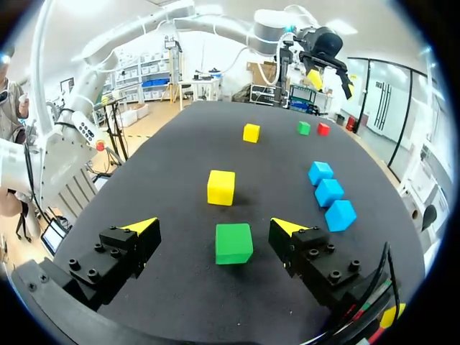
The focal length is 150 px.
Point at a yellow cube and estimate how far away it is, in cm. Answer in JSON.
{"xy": [221, 182], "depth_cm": 17.0}
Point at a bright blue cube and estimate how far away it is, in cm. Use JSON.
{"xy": [329, 190], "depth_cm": 16.4}
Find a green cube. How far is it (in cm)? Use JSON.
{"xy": [233, 238], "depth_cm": 11.5}
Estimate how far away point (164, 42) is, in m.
2.923
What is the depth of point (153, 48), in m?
3.018
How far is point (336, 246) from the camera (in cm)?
12.4
